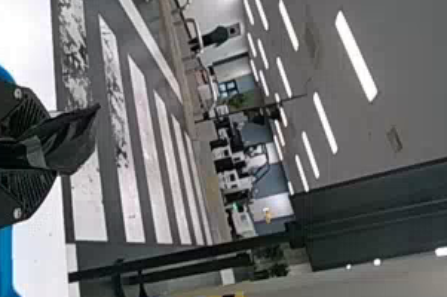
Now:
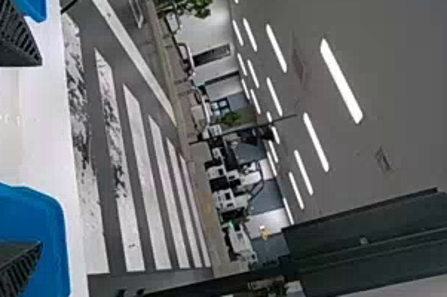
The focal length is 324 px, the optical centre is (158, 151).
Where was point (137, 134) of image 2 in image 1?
[141, 107]
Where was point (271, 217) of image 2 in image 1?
[275, 201]
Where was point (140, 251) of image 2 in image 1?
[140, 223]
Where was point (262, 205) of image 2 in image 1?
[266, 189]
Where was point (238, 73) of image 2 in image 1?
[247, 54]
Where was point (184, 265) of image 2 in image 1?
[186, 241]
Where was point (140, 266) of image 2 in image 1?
[140, 238]
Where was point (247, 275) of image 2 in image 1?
[250, 241]
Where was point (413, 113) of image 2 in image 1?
[433, 88]
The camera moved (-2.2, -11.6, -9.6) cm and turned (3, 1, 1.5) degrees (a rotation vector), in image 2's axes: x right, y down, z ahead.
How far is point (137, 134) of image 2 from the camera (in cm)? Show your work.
Same point in image 1: (141, 107)
Lens distortion: small
With the camera's turn undone = (141, 107) rotated by (-3, -1, -1.5) degrees = (135, 125)
Parallax in y = 125 - 134 = -9 px, too small to triangulate
Depth ≈ 396.3 cm
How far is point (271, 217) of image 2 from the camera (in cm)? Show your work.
Same point in image 1: (275, 201)
Lens distortion: small
With the camera's turn undone = (275, 201) rotated by (-3, -1, -1.5) degrees = (271, 215)
Parallax in y = 215 - 217 = -2 px, too small to triangulate
Depth ≈ 822.0 cm
